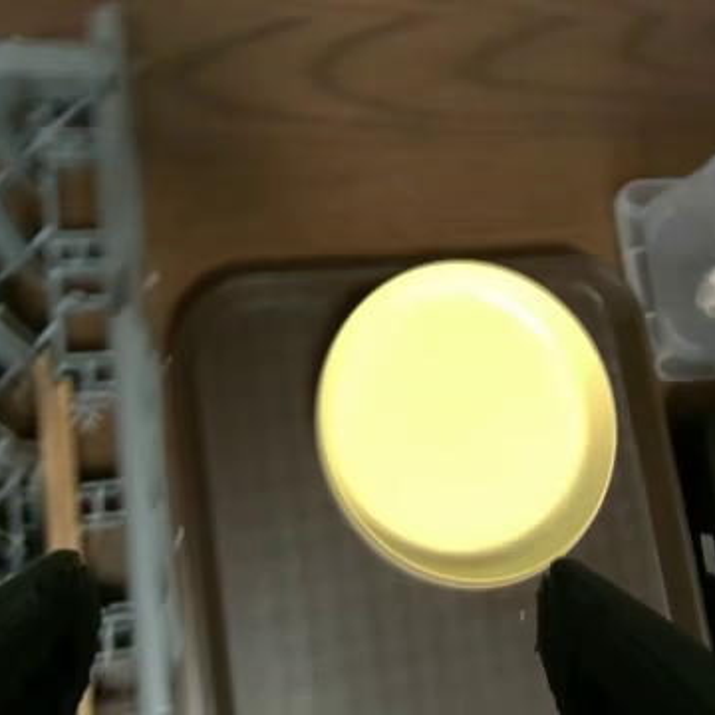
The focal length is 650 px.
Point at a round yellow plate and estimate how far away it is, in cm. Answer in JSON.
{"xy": [465, 422], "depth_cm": 39.0}
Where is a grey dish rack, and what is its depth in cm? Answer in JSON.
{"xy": [124, 298], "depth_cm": 30.1}
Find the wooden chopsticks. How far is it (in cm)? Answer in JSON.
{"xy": [58, 467], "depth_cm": 32.3}
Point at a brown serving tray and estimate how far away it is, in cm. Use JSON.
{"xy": [243, 495], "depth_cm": 35.5}
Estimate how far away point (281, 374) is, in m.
0.37
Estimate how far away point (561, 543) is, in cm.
37.7
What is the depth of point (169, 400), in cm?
35.3
